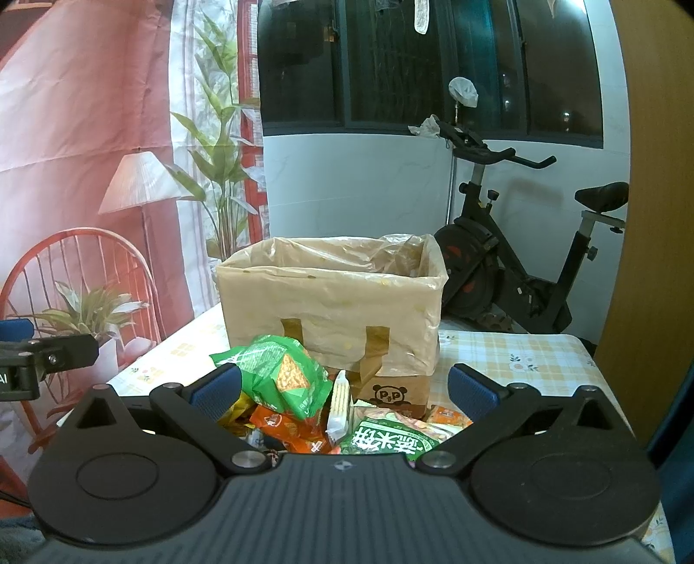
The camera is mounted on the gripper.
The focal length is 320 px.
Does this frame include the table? yes
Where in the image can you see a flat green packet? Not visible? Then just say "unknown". 387,440
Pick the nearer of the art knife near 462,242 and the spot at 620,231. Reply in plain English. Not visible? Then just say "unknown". unknown
